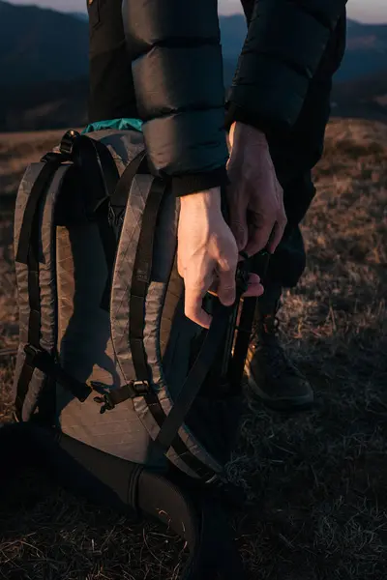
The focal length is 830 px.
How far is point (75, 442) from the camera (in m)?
1.240
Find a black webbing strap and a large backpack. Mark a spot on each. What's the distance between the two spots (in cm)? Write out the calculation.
Black webbing strap: at (140, 320), depth ≈ 112.4 cm
Large backpack: at (122, 319), depth ≈ 113.4 cm
Difference across the image ≈ 2.6 cm
Depth difference = 113.4 − 112.4 = 1.0 cm
Straight-line distance = √(difference across the image² + depth difference²) = √(2.6² + 1.0²) = 2.8 cm
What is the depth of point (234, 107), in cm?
109.0
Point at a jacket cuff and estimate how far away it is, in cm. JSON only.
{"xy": [254, 121], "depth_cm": 108.1}
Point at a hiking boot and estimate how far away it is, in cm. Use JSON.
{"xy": [274, 362], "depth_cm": 156.8}
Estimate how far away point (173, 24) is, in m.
0.942
